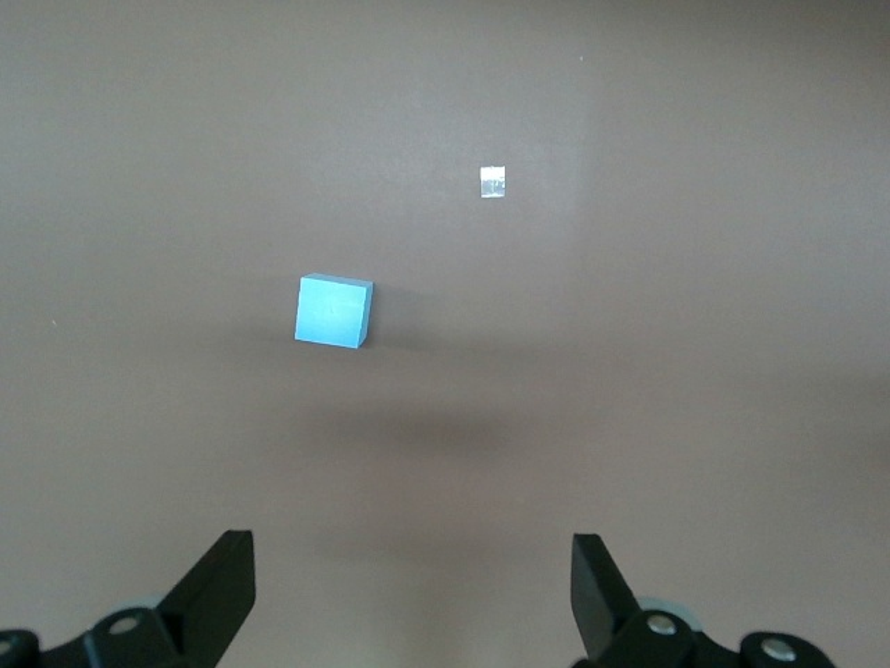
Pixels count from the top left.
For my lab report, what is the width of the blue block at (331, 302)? I'd estimate 2.6 inches.
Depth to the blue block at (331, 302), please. Close to 20.1 inches.
